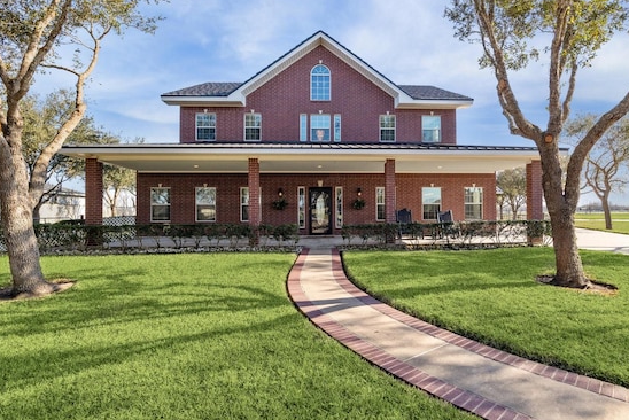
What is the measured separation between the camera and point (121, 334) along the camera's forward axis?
450 centimetres

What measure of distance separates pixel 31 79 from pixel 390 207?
35.1ft

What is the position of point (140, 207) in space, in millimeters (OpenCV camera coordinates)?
(-8567, -163, 16836)

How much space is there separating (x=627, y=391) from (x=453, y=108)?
53.4 ft

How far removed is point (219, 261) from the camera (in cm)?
963

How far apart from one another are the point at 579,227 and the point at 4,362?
3065 centimetres

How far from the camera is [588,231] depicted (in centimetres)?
2025

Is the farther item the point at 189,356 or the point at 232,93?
the point at 232,93

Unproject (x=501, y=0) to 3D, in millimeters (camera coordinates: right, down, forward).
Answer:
(5114, -5746, 8811)

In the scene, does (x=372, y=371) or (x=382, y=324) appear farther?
(x=382, y=324)

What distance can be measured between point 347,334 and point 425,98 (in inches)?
608

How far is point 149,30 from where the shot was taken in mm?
10171

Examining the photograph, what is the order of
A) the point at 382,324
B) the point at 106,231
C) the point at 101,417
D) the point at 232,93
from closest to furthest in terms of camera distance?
the point at 101,417
the point at 382,324
the point at 106,231
the point at 232,93

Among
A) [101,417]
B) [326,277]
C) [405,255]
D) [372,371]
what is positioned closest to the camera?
[101,417]

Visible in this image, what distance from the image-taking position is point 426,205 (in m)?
17.6

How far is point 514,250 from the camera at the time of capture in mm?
11136

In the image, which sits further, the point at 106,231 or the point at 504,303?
the point at 106,231

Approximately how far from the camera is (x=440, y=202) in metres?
17.6

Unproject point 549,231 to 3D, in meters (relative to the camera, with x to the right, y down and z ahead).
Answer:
(8.95, 0.80, 12.26)

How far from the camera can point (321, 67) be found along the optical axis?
655 inches

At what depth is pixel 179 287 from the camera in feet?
22.3

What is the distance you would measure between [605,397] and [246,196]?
1563cm

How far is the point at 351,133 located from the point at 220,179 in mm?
6988
